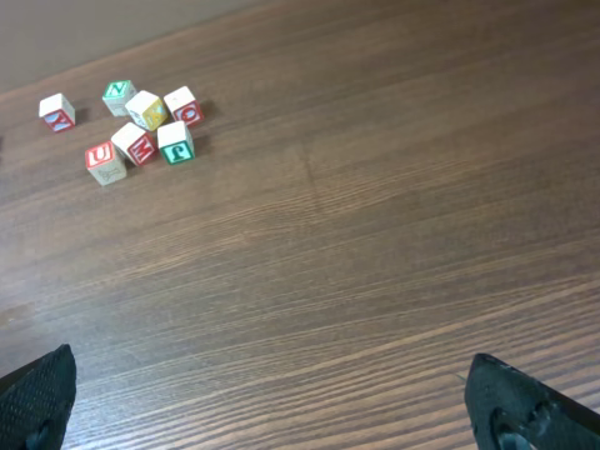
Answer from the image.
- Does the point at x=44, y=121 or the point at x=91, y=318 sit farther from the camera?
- The point at x=44, y=121 lies farther out.
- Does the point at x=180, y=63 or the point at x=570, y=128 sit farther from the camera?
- The point at x=180, y=63 lies farther out.
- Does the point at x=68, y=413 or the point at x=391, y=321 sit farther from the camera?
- The point at x=391, y=321 lies farther out.
